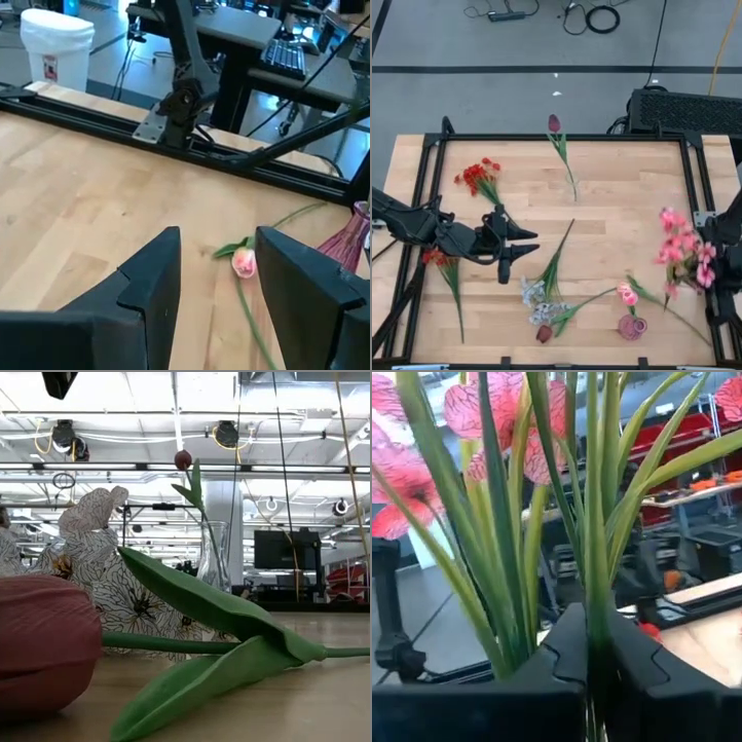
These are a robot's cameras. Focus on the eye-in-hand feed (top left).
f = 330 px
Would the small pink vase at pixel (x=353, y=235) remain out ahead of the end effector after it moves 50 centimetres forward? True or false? false
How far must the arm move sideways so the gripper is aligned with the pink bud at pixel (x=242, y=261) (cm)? right: 6.9 centimetres
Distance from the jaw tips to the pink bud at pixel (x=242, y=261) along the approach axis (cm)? approximately 31.4 centimetres
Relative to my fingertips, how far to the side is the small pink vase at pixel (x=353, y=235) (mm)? right: 186 millimetres
